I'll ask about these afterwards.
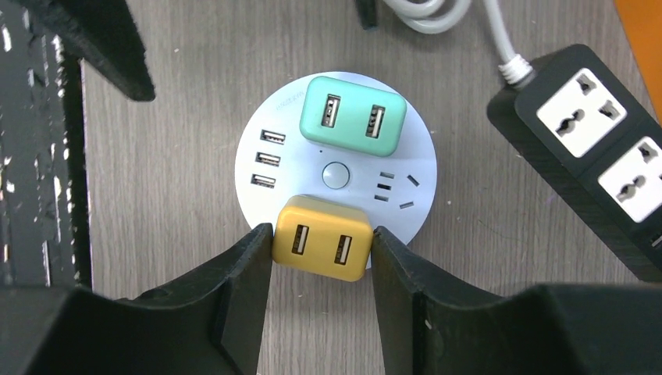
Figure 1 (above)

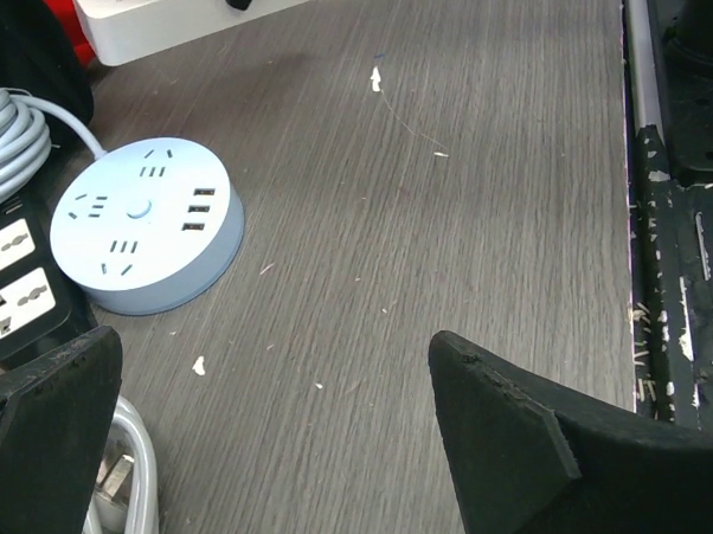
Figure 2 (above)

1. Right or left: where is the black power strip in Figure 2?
left
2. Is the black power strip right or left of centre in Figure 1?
right
